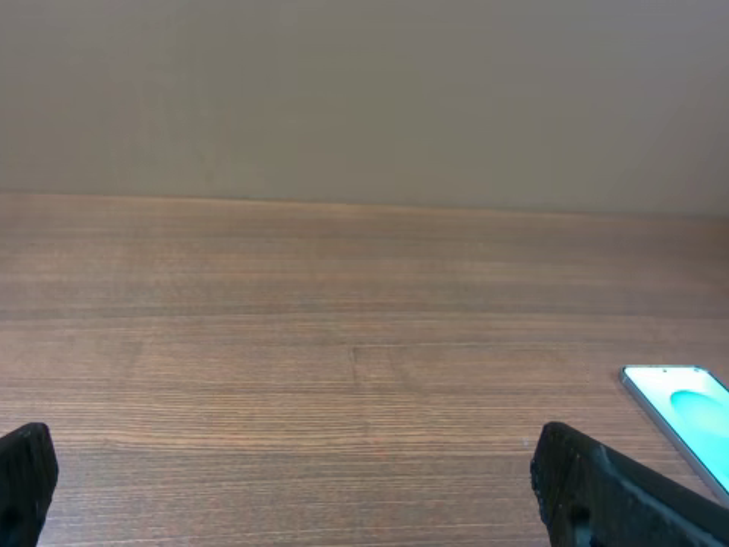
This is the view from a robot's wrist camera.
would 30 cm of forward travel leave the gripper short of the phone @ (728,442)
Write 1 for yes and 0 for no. 0
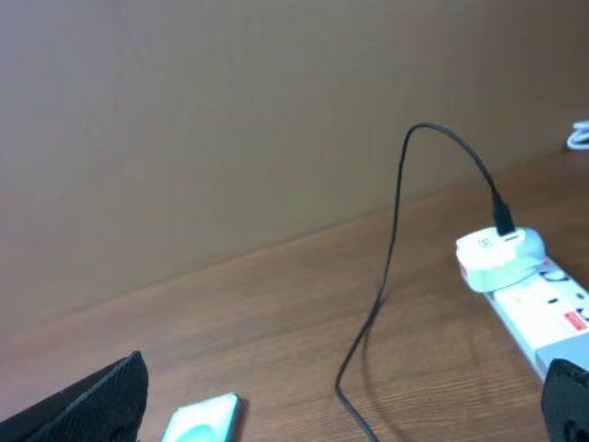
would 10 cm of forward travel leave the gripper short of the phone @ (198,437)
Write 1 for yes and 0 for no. 1
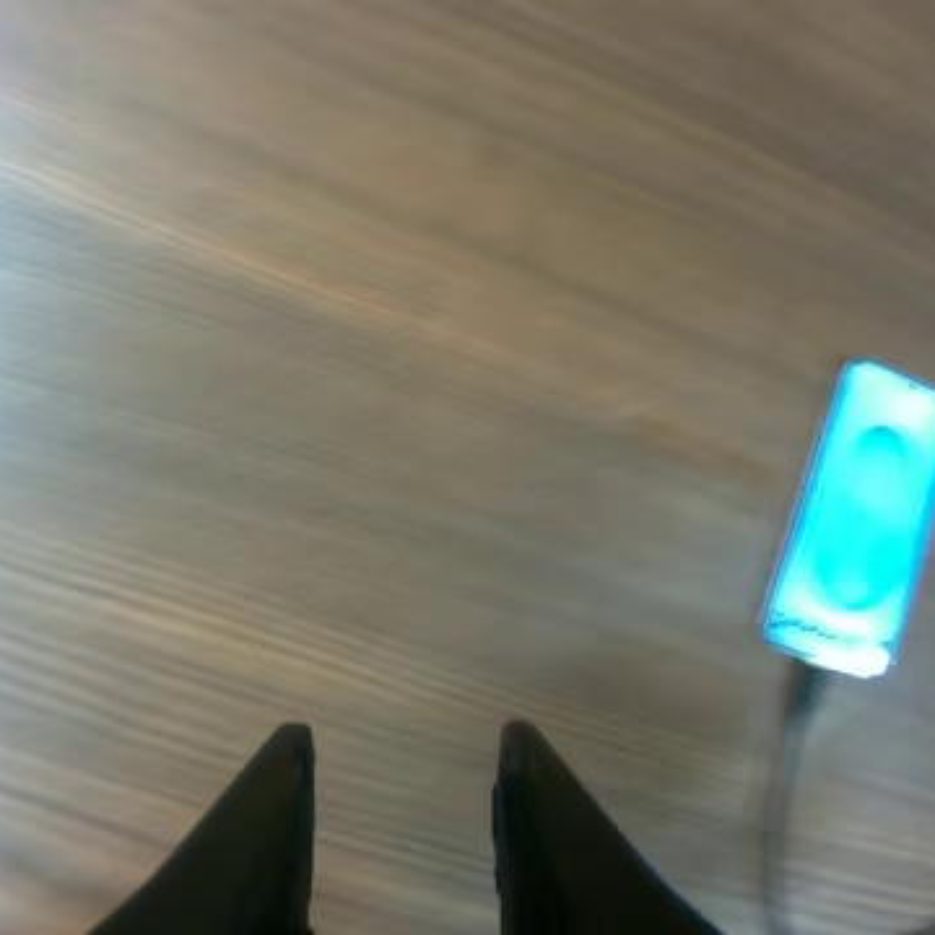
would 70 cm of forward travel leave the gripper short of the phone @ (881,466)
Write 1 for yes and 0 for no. 0
